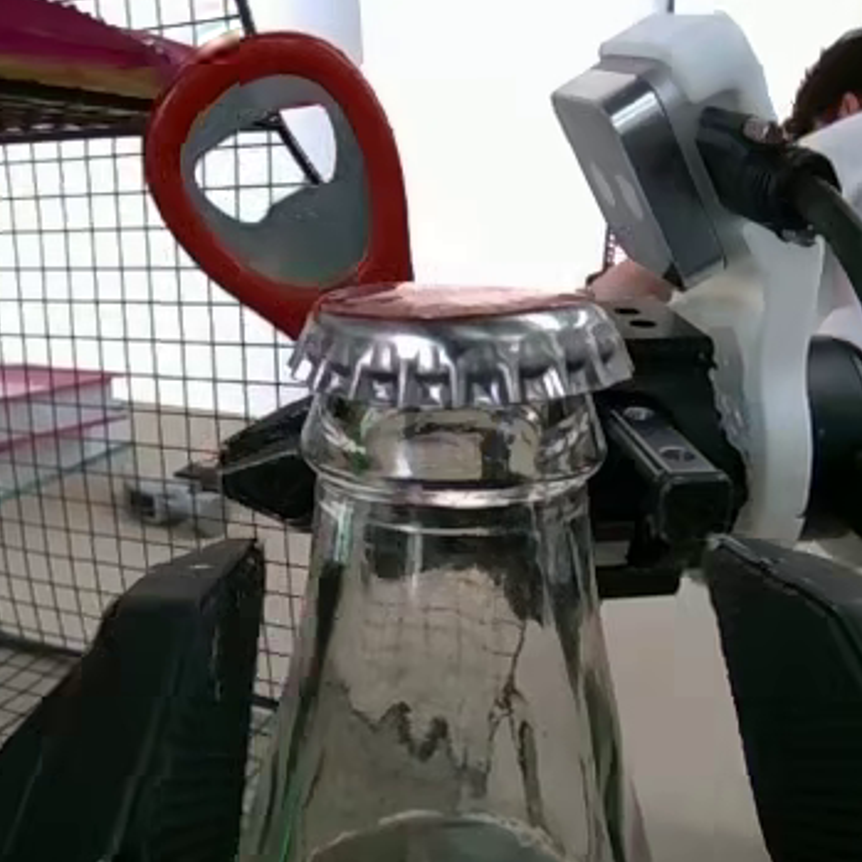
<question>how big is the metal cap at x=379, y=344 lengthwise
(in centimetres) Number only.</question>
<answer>3.4</answer>
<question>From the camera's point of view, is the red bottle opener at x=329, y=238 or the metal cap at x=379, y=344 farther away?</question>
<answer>red bottle opener</answer>
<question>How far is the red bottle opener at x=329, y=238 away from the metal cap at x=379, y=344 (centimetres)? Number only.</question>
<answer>9.6</answer>
